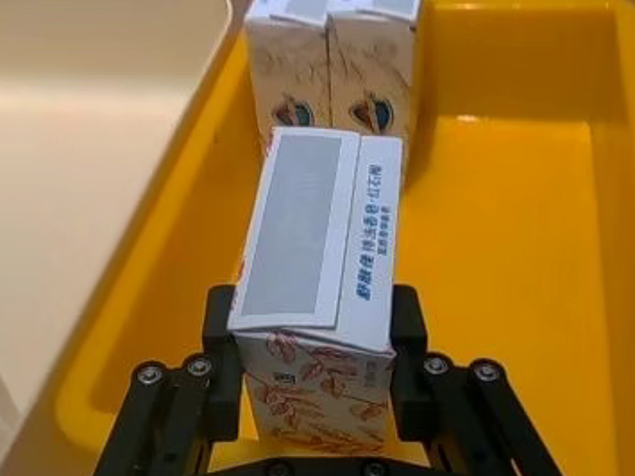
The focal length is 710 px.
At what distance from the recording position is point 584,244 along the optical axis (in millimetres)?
313

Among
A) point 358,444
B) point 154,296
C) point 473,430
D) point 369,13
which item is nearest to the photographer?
point 473,430

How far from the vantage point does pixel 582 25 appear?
12.61 inches

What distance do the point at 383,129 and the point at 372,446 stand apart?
0.17 meters

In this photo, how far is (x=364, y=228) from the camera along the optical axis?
16.1 cm

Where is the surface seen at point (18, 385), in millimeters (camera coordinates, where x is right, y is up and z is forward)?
(-129, -63, 301)

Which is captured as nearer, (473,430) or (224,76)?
(473,430)

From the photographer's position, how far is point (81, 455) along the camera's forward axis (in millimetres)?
228

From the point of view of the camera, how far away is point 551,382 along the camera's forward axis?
276 millimetres

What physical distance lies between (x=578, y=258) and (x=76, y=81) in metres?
0.30

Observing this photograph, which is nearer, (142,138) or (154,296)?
(154,296)

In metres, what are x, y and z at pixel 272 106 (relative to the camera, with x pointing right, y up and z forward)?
(-0.020, 0.059, 0.313)

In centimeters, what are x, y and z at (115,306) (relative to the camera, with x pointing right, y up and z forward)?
(-6.7, -2.2, 23.0)

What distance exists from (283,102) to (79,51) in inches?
6.72

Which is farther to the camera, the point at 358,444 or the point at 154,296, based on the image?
the point at 154,296

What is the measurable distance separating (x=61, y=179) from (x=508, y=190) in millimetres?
239

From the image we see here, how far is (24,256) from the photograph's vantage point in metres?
0.35

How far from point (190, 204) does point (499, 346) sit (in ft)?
0.44

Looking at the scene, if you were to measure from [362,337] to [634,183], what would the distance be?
0.15m

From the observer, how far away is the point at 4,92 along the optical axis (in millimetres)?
436

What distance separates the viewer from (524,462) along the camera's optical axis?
0.13m

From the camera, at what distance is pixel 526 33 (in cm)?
32.9

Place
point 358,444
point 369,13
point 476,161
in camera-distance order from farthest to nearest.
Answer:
point 476,161 > point 369,13 > point 358,444
